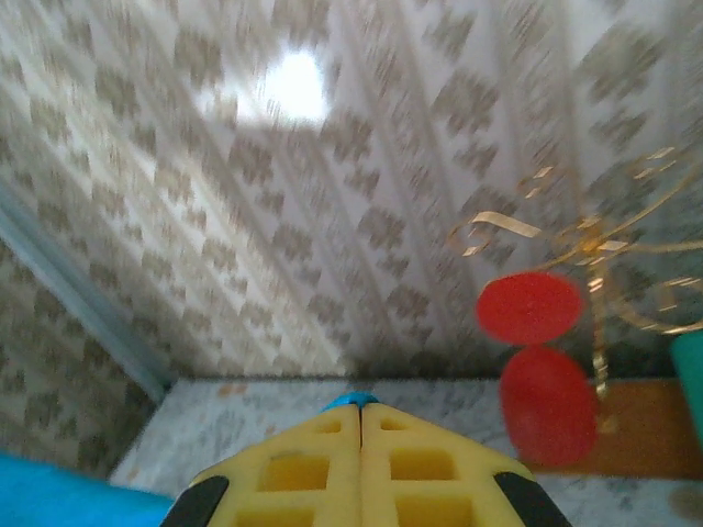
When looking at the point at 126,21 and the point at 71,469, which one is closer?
the point at 126,21

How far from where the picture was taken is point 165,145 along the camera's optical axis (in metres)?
0.59

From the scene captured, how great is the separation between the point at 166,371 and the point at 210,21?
30.37 inches

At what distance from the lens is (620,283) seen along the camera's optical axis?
53.3cm

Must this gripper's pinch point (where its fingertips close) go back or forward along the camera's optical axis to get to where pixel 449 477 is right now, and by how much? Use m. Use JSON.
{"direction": "back", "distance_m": 0.024}

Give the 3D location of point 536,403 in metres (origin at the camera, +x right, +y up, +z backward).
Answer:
(0.153, -0.118, -0.359)

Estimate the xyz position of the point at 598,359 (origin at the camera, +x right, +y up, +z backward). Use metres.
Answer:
(0.283, -0.112, -0.495)

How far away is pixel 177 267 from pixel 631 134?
67.9 cm

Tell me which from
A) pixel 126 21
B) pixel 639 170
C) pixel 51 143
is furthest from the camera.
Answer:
pixel 51 143

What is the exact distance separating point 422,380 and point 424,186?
1.168 feet

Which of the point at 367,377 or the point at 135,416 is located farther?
the point at 135,416

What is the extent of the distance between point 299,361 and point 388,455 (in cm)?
76.8

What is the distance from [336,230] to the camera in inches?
23.69

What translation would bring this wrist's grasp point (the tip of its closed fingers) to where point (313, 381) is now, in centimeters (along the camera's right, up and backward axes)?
(-7.9, -18.8, -71.7)

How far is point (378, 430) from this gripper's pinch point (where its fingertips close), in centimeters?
1.7

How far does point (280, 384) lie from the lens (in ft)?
2.73

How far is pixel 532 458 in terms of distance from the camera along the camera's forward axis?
388 mm

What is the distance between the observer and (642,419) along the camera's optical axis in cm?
53.1

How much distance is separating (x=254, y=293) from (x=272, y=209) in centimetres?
18.6

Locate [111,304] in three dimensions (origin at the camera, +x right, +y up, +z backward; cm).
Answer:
(-49.5, -8.5, -86.6)

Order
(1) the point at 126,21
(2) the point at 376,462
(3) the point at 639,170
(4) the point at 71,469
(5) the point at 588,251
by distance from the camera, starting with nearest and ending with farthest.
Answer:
1. (2) the point at 376,462
2. (5) the point at 588,251
3. (3) the point at 639,170
4. (1) the point at 126,21
5. (4) the point at 71,469

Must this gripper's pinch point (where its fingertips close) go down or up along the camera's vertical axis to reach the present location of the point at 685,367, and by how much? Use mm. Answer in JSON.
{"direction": "down", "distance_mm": 80}

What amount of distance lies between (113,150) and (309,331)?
16.25 inches

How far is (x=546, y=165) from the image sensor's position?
0.47 metres

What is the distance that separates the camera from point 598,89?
40.9cm

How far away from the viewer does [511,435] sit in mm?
395

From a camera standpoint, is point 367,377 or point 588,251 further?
point 367,377
